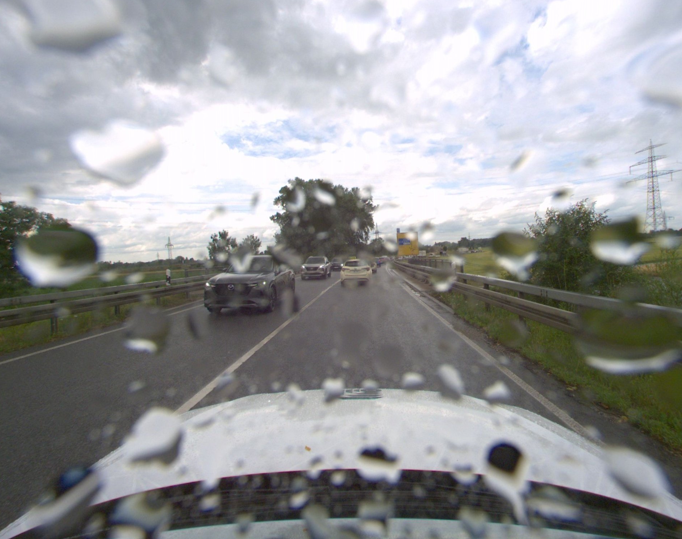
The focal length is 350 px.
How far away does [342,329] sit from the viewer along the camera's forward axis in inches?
296

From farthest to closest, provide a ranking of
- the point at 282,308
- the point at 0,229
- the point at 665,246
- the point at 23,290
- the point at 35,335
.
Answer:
the point at 23,290
the point at 0,229
the point at 282,308
the point at 35,335
the point at 665,246

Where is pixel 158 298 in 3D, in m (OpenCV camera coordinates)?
(-6.10, 0.94, 11.90)

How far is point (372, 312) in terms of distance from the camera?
9.73 m

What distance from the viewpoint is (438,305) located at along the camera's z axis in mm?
10791

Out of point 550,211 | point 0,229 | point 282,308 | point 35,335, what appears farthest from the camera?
point 0,229

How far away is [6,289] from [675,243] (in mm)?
33455

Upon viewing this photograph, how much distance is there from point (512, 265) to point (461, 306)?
8.30ft

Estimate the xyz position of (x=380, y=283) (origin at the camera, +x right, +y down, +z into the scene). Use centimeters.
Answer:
(223, 78, 1936)

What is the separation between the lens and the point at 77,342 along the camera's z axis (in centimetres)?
702

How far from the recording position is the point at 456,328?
7.38m

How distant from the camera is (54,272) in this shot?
1053 inches

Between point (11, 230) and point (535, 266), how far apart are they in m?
33.2

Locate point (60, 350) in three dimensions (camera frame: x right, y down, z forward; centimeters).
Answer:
(-499, 142, 642)

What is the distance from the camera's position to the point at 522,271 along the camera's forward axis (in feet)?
34.0

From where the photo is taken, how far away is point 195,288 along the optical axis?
558 inches

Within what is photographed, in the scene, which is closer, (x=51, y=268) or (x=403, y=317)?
(x=403, y=317)

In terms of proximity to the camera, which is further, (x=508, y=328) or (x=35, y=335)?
(x=35, y=335)

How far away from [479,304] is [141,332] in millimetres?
8052

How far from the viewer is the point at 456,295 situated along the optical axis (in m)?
12.0

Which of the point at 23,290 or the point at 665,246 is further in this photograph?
the point at 23,290

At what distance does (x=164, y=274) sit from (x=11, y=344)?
5.11 metres

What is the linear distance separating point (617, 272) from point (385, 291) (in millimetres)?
8414
